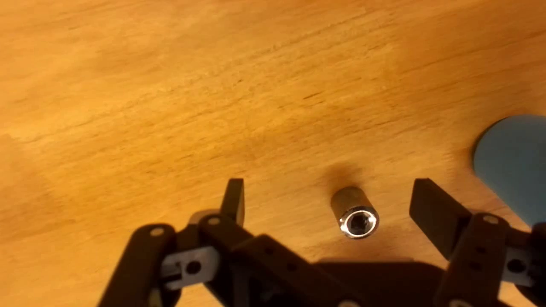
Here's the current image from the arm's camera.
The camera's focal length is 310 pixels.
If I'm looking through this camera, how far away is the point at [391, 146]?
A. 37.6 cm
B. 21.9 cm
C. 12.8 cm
B.
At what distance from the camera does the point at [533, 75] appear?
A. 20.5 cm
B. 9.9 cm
A.
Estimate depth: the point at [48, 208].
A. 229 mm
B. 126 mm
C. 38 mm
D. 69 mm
A.
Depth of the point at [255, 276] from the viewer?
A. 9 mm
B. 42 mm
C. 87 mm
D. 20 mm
C.
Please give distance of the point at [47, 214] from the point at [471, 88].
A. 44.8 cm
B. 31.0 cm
B.
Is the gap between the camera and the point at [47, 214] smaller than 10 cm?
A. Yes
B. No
B.
